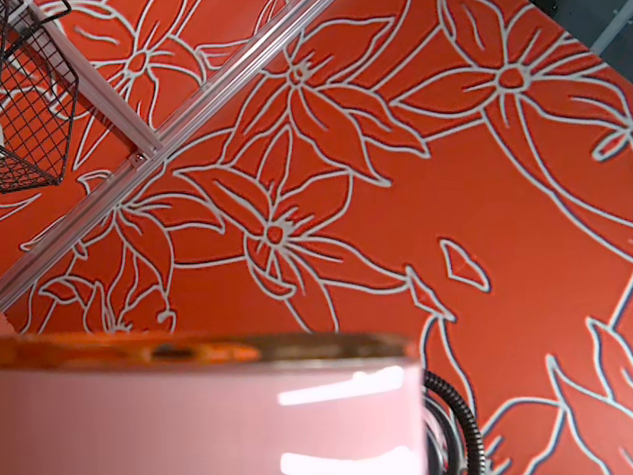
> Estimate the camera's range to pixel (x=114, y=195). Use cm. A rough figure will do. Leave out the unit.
87
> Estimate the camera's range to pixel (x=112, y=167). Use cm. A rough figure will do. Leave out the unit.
84
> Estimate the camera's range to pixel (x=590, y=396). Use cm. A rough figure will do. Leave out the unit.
79
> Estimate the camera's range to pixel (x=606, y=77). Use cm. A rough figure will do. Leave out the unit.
86
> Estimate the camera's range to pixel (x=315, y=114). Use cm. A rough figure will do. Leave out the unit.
88
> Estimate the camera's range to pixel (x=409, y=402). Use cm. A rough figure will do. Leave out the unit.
8
